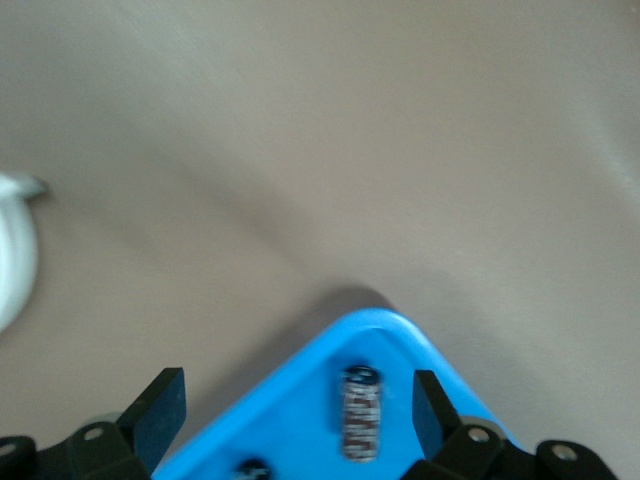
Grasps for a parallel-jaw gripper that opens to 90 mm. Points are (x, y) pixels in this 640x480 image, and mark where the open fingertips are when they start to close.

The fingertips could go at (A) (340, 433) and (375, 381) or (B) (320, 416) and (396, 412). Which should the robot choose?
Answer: B

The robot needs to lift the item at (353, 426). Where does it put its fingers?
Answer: [[325, 405], [390, 409]]

